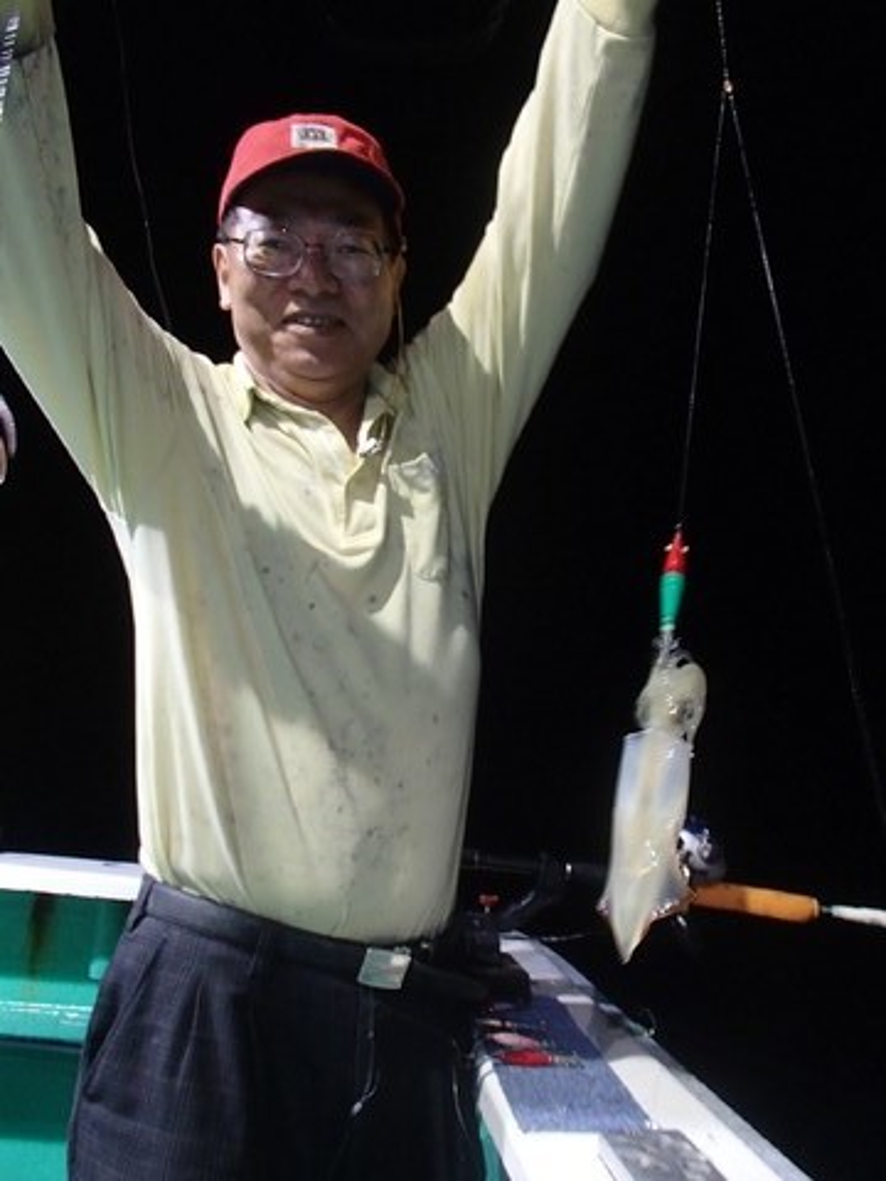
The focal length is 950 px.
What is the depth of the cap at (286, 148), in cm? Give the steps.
Edges: (219, 193), (400, 187)
Physical size ≈ 17.5 cm
Apparent size = sqrt((400 - 219)^2 + (193 - 187)^2) = 181 px
Distance = focal length * physical size / apparent size = 950 * 17.5 / 181 = 91.9 cm
